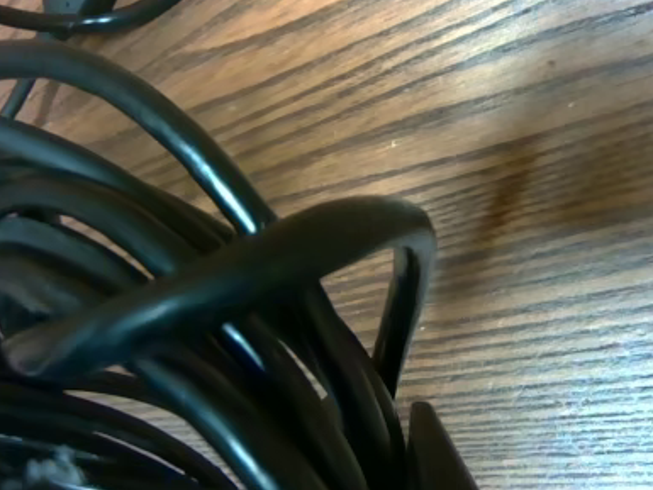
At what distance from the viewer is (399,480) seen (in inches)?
3.14

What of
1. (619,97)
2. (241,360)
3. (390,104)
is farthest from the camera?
(390,104)

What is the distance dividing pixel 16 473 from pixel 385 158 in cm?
9.5

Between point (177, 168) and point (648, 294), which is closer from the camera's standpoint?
point (648, 294)

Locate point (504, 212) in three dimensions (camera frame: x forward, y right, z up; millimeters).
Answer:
(121, 41, 7)

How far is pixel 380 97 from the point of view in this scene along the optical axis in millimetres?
128

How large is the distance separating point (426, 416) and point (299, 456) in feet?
0.080

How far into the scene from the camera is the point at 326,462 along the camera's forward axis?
70 millimetres

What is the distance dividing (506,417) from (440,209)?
56mm

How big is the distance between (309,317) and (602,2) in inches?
3.31

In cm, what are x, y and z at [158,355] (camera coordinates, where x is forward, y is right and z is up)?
(6.8, -1.9, -1.3)

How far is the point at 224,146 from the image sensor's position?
0.506 feet

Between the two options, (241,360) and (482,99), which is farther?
(482,99)

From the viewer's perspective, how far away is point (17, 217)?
0.084 m

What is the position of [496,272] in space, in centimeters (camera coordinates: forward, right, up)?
(12.6, 4.0, -0.6)

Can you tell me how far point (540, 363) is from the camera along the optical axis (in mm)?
127

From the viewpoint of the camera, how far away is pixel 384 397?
0.084 meters

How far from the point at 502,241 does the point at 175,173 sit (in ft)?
0.318

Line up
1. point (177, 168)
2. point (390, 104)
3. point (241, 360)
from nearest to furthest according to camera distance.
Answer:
point (241, 360) → point (390, 104) → point (177, 168)

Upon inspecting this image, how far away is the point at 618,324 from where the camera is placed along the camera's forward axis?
0.380 feet

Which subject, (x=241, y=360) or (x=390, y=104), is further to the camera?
(x=390, y=104)

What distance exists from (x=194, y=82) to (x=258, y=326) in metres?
0.102

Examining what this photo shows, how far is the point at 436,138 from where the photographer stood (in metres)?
0.124
